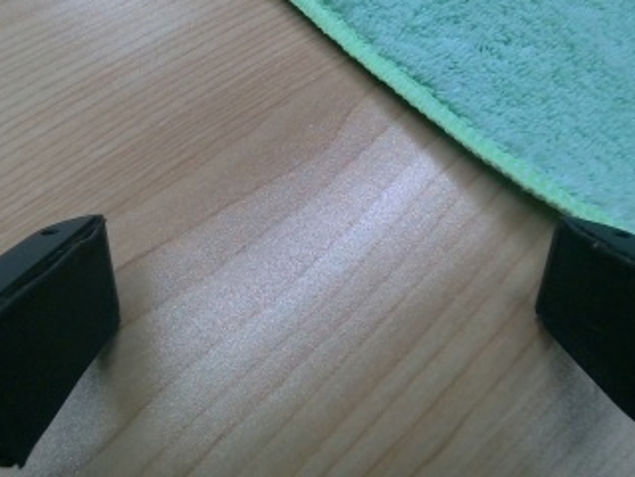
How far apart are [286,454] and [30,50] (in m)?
0.130

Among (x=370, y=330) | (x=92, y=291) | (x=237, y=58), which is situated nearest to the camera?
(x=92, y=291)

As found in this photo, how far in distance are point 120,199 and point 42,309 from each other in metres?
0.048

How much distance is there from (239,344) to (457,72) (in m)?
0.096

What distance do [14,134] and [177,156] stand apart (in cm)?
4.4

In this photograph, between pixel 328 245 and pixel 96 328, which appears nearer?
pixel 96 328

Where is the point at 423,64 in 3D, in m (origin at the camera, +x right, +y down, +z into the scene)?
(0.030, -0.050, 0.125)

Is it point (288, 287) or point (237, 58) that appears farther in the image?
point (237, 58)

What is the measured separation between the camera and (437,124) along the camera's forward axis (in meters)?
0.117

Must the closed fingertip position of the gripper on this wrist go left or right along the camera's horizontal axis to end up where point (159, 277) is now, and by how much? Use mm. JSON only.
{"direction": "left", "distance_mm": 41}

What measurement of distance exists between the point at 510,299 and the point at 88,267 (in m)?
0.088

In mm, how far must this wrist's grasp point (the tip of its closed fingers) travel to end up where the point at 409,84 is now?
50

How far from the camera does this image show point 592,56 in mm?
127

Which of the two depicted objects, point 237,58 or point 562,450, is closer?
point 562,450

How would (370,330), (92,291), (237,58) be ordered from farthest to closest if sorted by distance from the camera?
(237,58) > (370,330) > (92,291)

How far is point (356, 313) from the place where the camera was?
0.097 m

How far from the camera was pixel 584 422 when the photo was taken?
0.297ft

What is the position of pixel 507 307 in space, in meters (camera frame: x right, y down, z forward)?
(0.043, 0.015, 0.099)

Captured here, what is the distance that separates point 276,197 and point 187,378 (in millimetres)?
46

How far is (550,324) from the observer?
0.309ft

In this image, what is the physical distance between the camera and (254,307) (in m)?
0.096

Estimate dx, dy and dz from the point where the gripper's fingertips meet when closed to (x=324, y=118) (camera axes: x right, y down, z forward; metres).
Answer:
(-0.003, -0.034, 0.005)

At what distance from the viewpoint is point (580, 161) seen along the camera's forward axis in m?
0.114

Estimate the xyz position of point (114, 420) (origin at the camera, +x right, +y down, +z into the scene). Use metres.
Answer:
(-0.042, 0.037, 0.086)

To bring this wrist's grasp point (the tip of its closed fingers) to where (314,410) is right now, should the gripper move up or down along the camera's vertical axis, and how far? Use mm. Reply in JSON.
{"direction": "down", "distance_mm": 33}

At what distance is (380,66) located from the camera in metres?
0.124

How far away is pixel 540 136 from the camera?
0.116 metres
